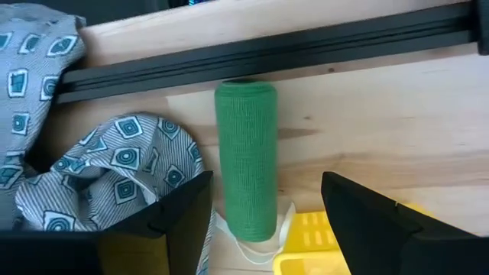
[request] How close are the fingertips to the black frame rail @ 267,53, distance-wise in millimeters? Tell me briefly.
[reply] About 79 millimetres.
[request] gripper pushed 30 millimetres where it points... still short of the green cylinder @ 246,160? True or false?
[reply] true
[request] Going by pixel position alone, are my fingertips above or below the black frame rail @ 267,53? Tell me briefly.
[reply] In the shot, the fingertips are below the black frame rail @ 267,53.
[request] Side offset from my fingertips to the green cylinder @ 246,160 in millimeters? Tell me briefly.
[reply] Roughly 10 millimetres to the left for the green cylinder @ 246,160.
